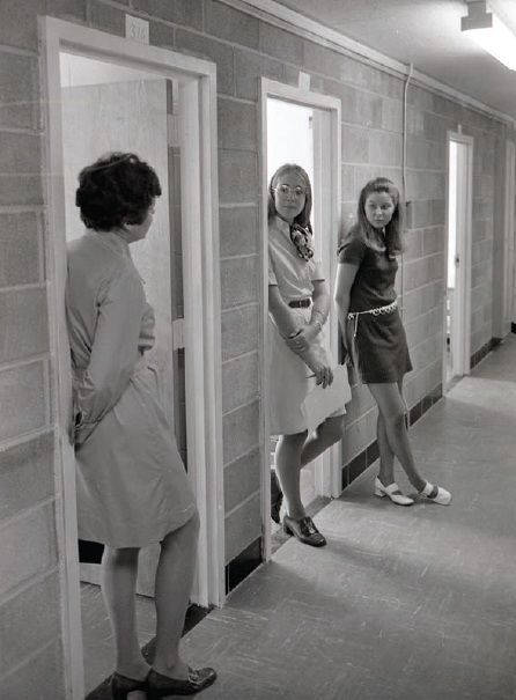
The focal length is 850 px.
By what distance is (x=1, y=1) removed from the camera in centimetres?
205

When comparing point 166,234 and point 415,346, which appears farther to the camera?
point 415,346

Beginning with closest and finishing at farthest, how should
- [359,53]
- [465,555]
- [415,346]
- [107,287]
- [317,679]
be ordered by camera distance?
1. [107,287]
2. [317,679]
3. [465,555]
4. [359,53]
5. [415,346]

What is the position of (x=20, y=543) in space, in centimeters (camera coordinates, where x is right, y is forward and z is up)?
(-63, 224, -51)

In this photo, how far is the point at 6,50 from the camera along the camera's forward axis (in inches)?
81.7

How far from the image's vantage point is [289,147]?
5.10m

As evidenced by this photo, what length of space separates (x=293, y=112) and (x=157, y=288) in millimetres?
2443

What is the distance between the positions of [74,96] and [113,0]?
40 cm

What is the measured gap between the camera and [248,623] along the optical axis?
3145mm

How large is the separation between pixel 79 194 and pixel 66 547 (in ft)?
3.33

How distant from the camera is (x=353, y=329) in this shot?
14.0 feet

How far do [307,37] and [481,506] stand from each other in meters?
2.47

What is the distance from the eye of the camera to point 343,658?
289 centimetres

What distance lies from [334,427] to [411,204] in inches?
84.1

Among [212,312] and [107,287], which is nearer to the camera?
[107,287]

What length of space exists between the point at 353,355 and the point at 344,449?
0.59m

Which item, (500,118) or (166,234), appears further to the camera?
(500,118)

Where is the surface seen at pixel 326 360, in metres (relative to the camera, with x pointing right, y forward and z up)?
(0.31, 3.85, -0.05)

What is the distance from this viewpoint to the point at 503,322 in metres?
9.23

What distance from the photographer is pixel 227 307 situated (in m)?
3.22

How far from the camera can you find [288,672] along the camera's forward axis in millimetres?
2807

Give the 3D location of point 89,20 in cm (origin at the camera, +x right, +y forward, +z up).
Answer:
(-47, 237, 92)

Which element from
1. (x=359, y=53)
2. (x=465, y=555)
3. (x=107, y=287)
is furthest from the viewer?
(x=359, y=53)
